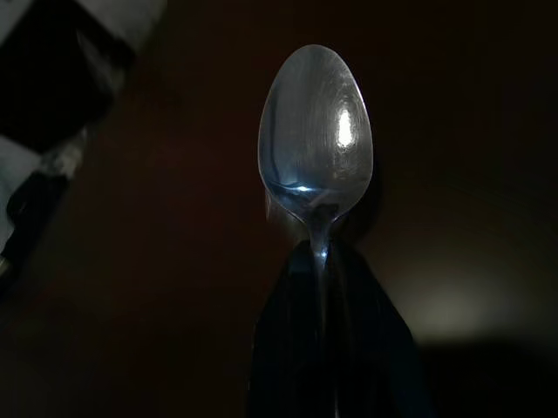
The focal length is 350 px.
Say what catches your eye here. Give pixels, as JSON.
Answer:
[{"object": "spoon", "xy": [316, 144]}]

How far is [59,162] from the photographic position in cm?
93.2

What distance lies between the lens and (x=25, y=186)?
92.8 cm

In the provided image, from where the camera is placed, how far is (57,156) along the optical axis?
0.948 m
